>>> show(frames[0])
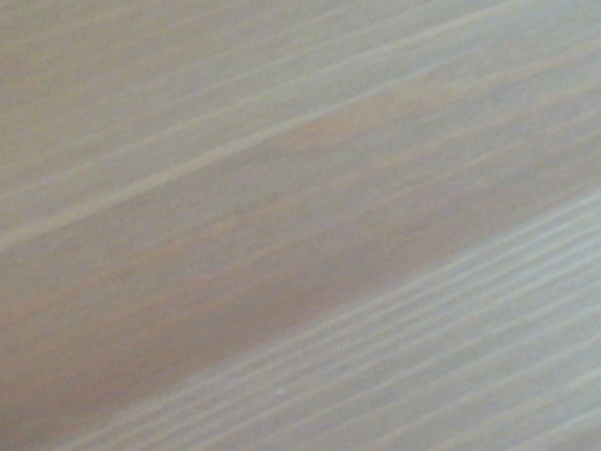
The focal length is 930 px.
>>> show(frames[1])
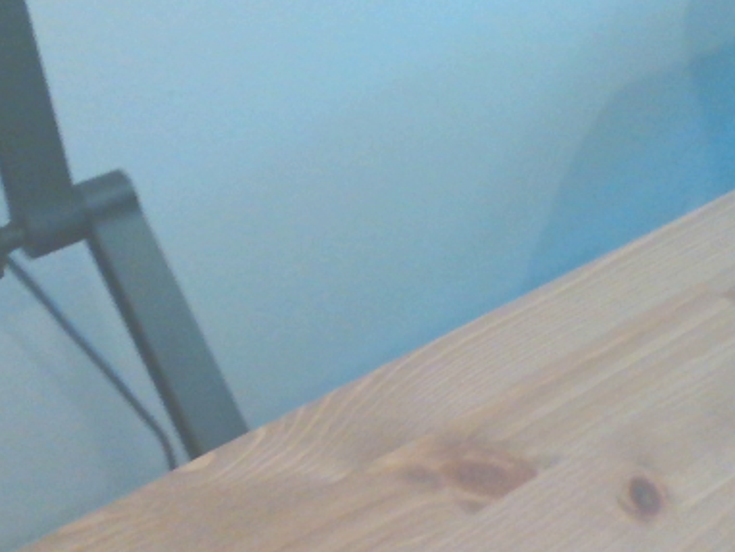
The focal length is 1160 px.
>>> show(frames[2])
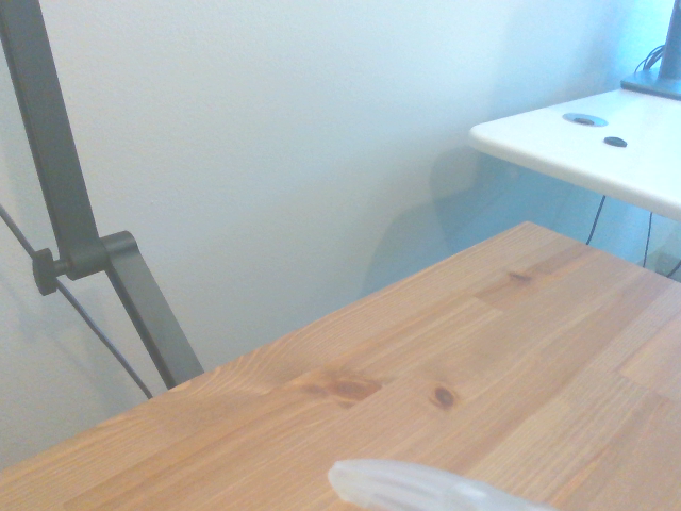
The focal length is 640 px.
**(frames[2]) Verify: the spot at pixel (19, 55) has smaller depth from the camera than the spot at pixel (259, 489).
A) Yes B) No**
B) No

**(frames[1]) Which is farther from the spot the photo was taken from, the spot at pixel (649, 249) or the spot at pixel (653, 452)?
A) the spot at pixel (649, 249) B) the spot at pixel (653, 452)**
A) the spot at pixel (649, 249)

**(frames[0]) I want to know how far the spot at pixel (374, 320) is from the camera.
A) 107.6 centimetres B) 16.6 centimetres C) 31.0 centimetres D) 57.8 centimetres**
B) 16.6 centimetres

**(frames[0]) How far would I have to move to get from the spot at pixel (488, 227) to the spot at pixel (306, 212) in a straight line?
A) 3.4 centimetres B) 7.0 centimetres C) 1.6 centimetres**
A) 3.4 centimetres

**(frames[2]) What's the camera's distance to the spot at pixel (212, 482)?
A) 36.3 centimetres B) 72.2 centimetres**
A) 36.3 centimetres

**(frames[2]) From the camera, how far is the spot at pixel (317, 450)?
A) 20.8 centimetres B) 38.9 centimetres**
B) 38.9 centimetres

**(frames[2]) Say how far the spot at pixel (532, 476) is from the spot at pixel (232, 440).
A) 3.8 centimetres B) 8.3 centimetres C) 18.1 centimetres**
C) 18.1 centimetres

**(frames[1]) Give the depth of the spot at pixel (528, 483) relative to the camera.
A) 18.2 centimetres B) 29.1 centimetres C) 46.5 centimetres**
C) 46.5 centimetres

